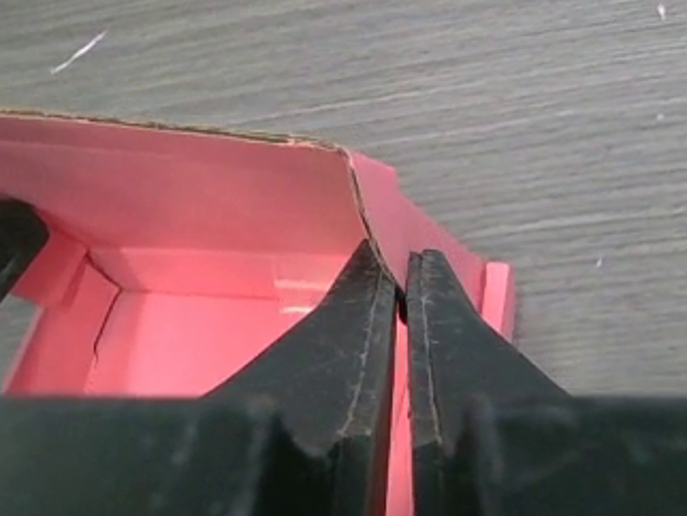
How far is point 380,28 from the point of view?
10.95 inches

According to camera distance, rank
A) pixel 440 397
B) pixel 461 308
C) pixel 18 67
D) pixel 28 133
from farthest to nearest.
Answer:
pixel 18 67 → pixel 28 133 → pixel 461 308 → pixel 440 397

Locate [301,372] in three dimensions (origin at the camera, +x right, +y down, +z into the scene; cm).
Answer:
(-0.4, 1.2, 9.2)

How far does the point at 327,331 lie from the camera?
4.10 inches

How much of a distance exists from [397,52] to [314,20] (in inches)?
1.46

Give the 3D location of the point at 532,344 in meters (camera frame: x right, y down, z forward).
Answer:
(0.049, 0.022, 0.216)

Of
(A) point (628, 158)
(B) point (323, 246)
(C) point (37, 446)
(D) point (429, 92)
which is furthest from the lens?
(D) point (429, 92)

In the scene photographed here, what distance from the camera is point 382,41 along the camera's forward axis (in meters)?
0.275

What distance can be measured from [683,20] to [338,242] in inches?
5.19

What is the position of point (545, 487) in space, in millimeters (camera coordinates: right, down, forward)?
(9, 10, 38)

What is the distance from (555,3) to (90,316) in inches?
6.78

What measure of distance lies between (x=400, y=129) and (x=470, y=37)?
4.0 centimetres

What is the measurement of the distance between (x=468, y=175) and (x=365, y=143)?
0.036 metres

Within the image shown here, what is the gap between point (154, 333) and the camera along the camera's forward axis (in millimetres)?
249

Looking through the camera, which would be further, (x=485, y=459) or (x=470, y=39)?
(x=470, y=39)

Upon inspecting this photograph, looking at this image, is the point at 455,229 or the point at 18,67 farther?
the point at 18,67

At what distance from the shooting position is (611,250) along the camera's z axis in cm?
21.9

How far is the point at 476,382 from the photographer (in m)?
0.087

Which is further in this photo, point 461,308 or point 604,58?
point 604,58

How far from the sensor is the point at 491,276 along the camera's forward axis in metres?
0.216

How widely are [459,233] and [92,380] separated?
0.370 ft

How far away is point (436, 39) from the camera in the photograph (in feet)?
0.880

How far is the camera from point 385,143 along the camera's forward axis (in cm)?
25.8
